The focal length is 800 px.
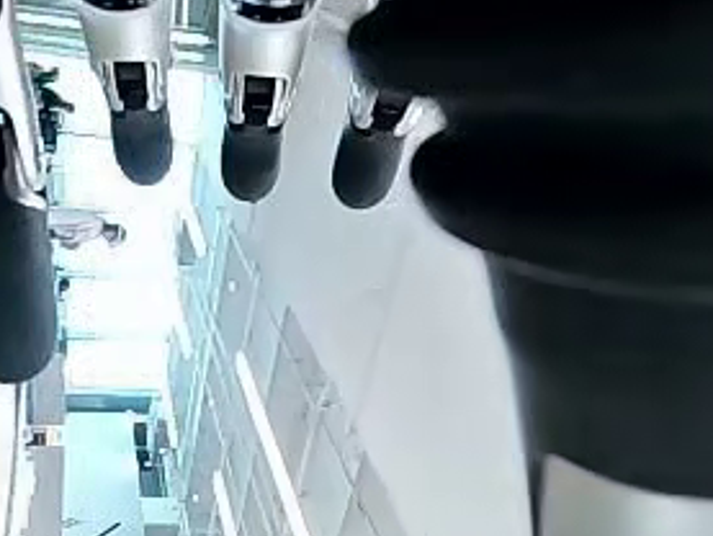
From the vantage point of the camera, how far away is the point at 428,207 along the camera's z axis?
0.220ft

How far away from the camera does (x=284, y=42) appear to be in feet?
0.537

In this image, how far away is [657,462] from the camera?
59 mm

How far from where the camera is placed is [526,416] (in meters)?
0.067

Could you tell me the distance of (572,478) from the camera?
6.4 centimetres

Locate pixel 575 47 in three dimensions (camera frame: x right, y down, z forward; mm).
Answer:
(12, -13, 53)

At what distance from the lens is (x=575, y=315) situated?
59 mm

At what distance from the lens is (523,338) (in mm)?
64

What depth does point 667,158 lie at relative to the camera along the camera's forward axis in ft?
0.173

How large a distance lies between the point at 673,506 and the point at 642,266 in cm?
1.9

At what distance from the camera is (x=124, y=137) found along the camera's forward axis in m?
0.184

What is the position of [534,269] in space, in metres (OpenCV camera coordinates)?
(0.012, 0.000, 0.059)

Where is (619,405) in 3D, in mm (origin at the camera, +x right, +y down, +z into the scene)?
(18, 10, 59)
